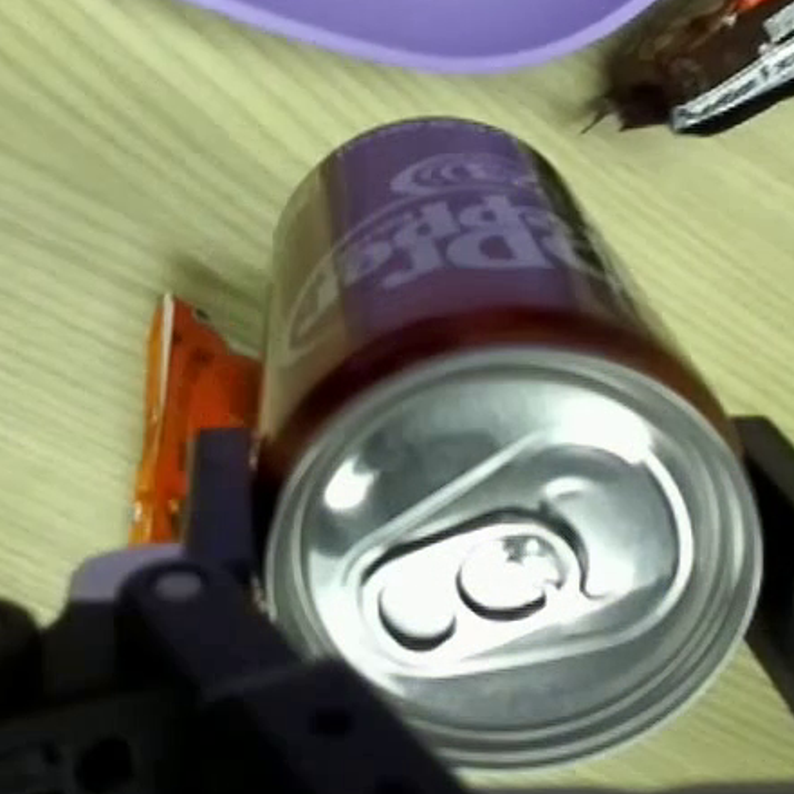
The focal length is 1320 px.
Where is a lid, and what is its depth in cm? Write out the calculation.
Pixel: (513, 535)
Opposite edges: (345, 411), (706, 685)
Apparent size = √((706 - 345)² + (685 - 411)²) = 453 px
True size ≈ 5.1 cm
Distance from the camera = focal length · true size / apparent size = 1320 · 5.1 / 453 = 14.9 cm
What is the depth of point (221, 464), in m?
0.152
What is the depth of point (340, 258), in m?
0.175
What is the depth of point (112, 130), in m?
0.330
